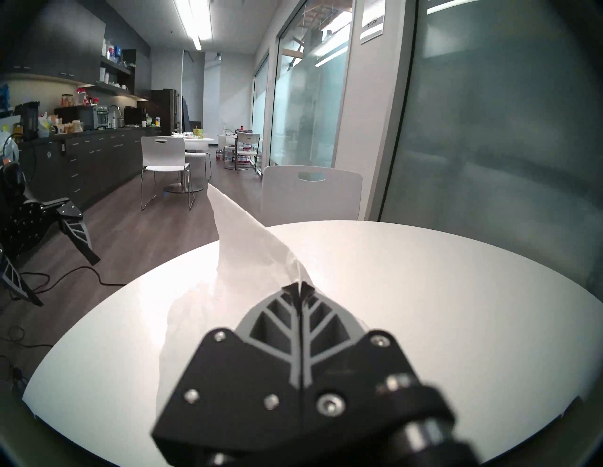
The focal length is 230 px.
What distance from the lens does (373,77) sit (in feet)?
3.615

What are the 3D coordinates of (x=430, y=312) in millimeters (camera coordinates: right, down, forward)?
(167, 106, 271)

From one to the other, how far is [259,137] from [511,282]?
16.199 ft

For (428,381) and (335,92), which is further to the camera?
(335,92)

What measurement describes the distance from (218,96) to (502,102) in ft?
20.392

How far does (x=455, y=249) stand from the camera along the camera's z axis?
0.461 m

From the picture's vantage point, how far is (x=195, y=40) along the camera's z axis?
14.532ft

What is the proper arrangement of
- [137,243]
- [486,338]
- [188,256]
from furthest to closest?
[137,243]
[188,256]
[486,338]

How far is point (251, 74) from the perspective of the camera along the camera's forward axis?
211.32 inches

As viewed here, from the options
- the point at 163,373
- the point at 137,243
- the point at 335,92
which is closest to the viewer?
the point at 163,373

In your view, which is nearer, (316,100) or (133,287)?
(133,287)

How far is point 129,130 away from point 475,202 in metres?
4.605

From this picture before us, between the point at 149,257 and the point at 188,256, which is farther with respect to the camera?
the point at 149,257

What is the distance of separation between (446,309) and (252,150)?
5.229 meters

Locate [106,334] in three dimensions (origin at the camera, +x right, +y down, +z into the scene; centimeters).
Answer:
(-18.7, 10.3, 18.8)

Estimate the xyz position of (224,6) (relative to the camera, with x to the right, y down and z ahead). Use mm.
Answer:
(-1282, -3853, 3260)

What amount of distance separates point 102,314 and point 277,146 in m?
3.601

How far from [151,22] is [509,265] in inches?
241.99

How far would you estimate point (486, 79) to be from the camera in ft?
2.019

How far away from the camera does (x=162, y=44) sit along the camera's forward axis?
4.623 meters

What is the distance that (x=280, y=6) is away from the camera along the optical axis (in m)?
3.111

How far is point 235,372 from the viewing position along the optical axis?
0.200ft

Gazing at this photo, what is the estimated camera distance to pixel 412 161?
0.994m
